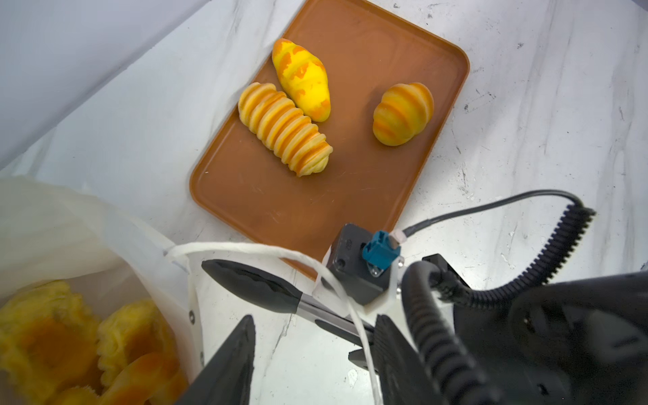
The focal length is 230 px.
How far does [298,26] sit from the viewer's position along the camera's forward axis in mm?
362

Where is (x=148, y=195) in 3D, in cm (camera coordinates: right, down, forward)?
(-23.9, -0.4, 32.1)

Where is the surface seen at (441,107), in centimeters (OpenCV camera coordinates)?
(18.3, -12.7, 33.5)

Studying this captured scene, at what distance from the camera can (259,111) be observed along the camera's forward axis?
0.293 metres

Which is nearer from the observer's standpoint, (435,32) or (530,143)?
(530,143)

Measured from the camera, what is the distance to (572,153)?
1.058 ft

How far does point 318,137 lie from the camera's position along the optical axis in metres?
0.288

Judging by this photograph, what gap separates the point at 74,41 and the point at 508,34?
0.642 meters

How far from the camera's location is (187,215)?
1.035ft

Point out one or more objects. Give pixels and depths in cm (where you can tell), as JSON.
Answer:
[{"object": "cord handle", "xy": [245, 249]}, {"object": "brown tray", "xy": [280, 210], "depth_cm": 31.1}]

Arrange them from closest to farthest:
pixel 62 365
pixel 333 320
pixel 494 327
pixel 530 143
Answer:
pixel 494 327 → pixel 333 320 → pixel 62 365 → pixel 530 143

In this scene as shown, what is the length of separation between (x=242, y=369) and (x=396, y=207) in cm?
27.1

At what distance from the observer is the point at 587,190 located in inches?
12.31

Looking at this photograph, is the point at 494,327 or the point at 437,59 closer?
the point at 494,327

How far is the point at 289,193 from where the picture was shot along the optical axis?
1.034 ft

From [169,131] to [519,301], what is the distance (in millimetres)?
418

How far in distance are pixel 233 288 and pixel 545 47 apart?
0.540 meters

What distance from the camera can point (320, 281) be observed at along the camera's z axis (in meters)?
0.133
